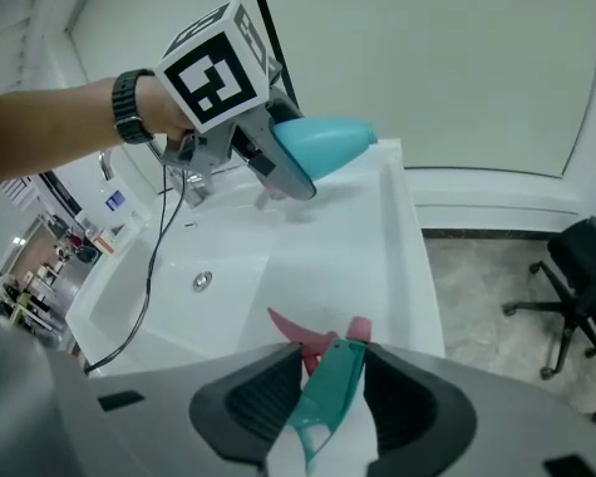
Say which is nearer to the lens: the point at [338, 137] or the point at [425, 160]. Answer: the point at [338, 137]
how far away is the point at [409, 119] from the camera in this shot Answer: 76.9 cm
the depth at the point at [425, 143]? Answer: 80.8 cm
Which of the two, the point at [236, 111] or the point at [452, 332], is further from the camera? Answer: the point at [452, 332]
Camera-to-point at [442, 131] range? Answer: 72.9 cm
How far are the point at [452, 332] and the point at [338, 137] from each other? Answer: 96.7 cm
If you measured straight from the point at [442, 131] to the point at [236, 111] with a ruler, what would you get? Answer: 107.1 cm
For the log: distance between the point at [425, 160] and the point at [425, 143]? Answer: 9.3 cm
